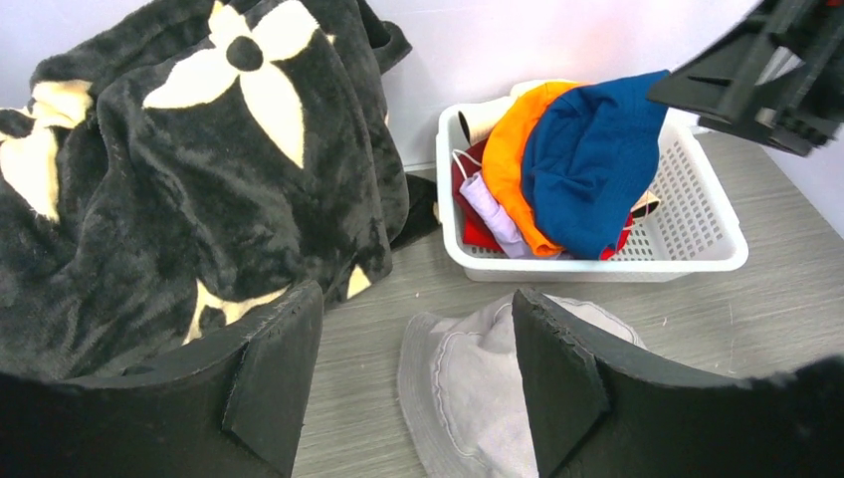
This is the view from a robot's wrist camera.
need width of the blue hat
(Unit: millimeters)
163 millimetres.

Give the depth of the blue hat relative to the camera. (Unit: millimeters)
527 millimetres.

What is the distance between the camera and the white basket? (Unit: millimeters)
555 millimetres.

